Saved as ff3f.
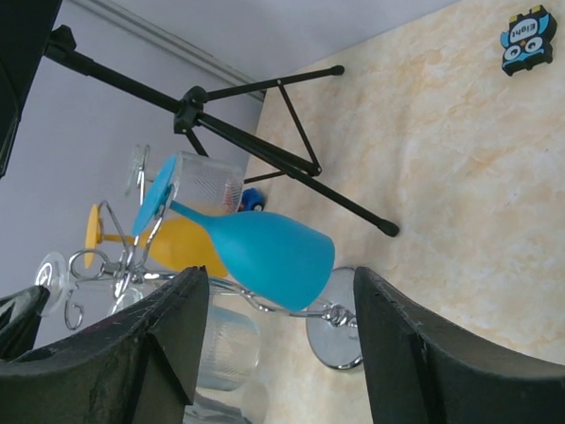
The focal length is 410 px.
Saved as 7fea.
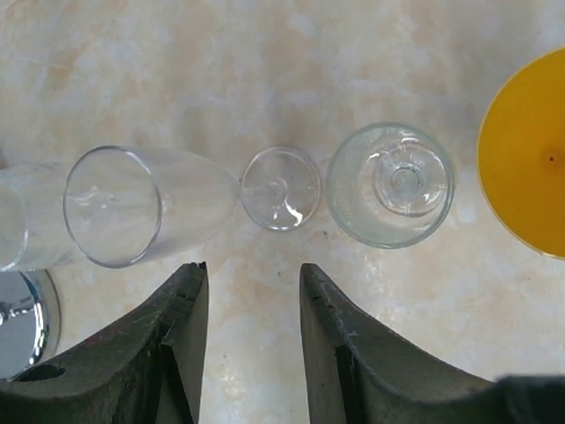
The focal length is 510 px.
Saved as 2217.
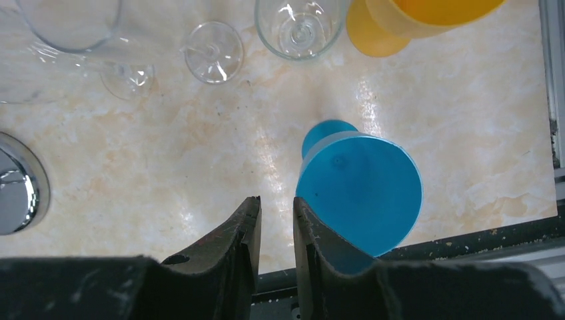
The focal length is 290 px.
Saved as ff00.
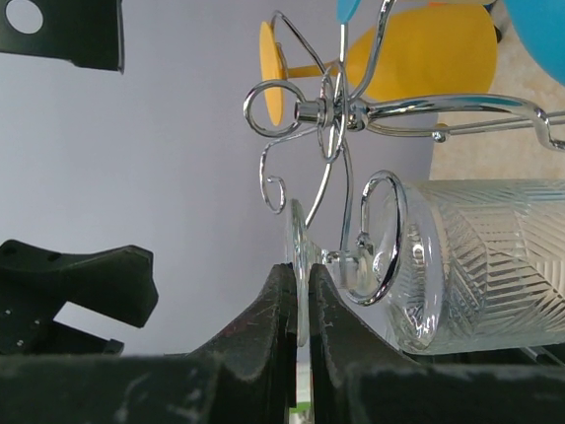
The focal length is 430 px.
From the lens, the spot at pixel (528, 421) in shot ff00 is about 2.9 cm away.
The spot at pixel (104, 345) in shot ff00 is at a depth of 27.4 cm.
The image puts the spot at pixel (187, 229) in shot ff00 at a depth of 72.6 cm.
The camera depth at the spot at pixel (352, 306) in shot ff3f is 55.2 cm.
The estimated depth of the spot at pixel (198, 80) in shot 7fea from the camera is 42.9 cm.
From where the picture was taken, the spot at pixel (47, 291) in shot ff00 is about 25.1 cm away.
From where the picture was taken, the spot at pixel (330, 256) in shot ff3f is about 37.0 cm away.
